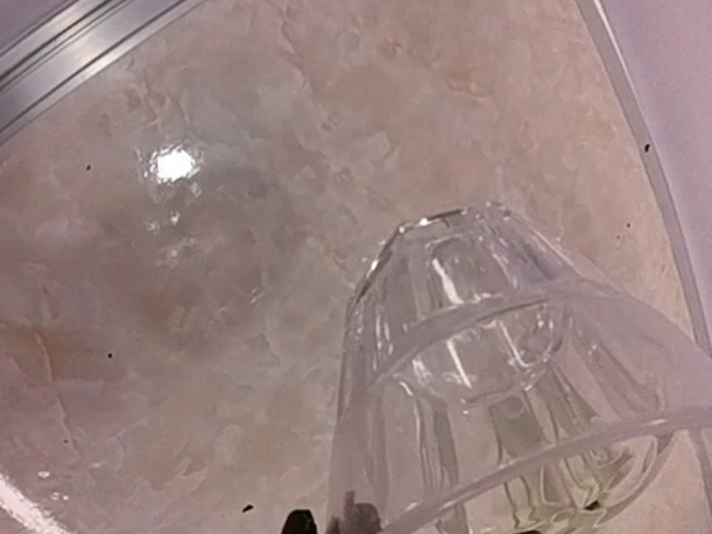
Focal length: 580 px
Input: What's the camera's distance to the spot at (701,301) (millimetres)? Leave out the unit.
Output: 520
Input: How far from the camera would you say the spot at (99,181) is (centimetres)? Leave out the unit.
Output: 25.7
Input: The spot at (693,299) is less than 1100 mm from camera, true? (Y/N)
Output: Y
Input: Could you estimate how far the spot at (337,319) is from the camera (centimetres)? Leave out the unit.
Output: 32.6
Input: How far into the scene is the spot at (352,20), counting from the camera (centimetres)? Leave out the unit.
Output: 29.7
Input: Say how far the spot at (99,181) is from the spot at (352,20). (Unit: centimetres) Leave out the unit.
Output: 15.8
